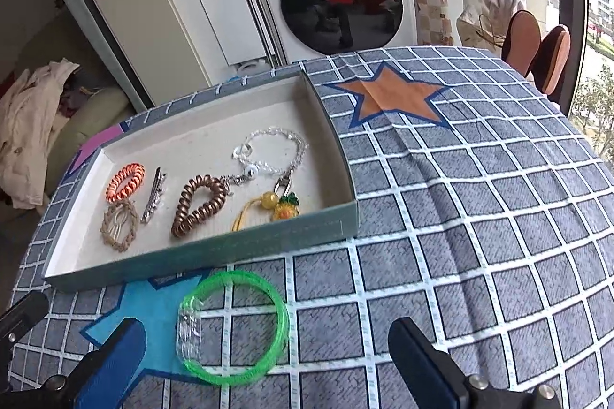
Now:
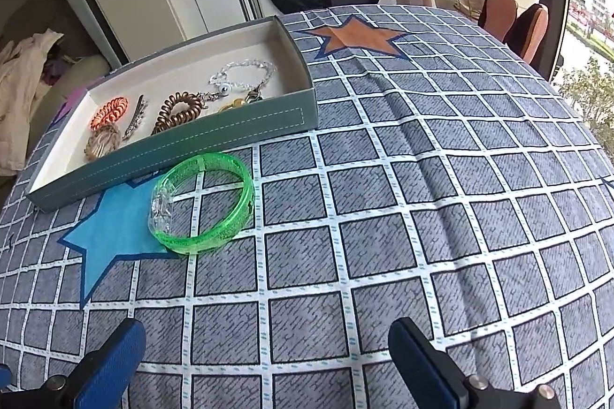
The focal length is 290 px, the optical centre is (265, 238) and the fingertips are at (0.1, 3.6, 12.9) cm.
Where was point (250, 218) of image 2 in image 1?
[284, 353]
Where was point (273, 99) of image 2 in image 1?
[311, 212]
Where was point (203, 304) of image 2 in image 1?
out of view
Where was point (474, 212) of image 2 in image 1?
[510, 343]
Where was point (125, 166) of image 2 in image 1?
[145, 269]
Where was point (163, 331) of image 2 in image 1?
out of view
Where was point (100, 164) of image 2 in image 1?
[117, 265]
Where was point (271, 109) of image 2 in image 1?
[308, 222]
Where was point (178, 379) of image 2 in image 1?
out of view
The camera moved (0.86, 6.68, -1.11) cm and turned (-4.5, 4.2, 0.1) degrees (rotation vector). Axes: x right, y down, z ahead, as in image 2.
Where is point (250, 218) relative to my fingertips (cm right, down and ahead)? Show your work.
Same point in image 1: (284, 353)
Lens distortion: small
With the camera's turn undone = (284, 353) rotated by (4.5, -4.2, -0.1) degrees = (263, 327)
Disparity in y = 327 - 218 = 109 px
Pixels from centre = 327 - 238 = 89 px
Depth = (focal length * move down - pixels from centre * move ahead) / disparity = (290 * 6.68 - 89 * (-1.11)) / 109 = (1937.2 - (-98.79)) / 109 = 2035.99 / 109 = 18.7 cm
Right of the camera = (x - centre x) * depth / focal length = (250 - 265) * 18.7 / 290 = -1.0 cm
Down from the camera = (y - centre y) * depth / focal length = (218 - 238) * 18.7 / 290 = -1.3 cm
Offset = (right, down, depth) - fingertips = (-1.0, -1.3, 18.7) - (0.1, 3.6, 12.9) = (-1.1, -4.9, 5.8) cm
Would closing now pinch that exact spot? no
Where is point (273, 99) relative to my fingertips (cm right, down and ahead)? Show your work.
Same point in image 1: (311, 212)
Lens distortion: too large to triangulate
Estimated depth ≈ 17.8 cm
Right of the camera ≈ 0.5 cm
Down from the camera ≈ -9.4 cm
Offset = (right, down, depth) - fingertips = (0.5, -9.4, 17.8) - (0.1, 3.6, 12.9) = (0.4, -13.0, 4.9) cm
Would closing now pinch that exact spot? no
